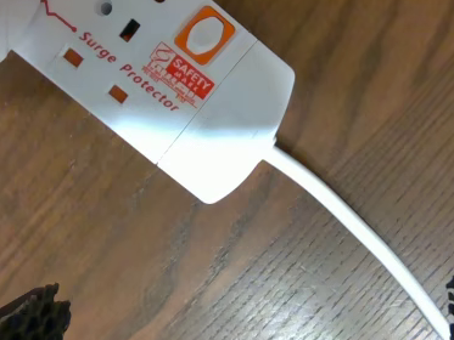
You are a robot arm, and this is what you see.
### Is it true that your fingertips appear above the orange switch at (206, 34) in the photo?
No

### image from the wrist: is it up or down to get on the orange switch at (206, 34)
Up

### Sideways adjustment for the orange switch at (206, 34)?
Left 0.6 inches

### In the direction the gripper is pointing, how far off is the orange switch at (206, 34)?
3.5 inches

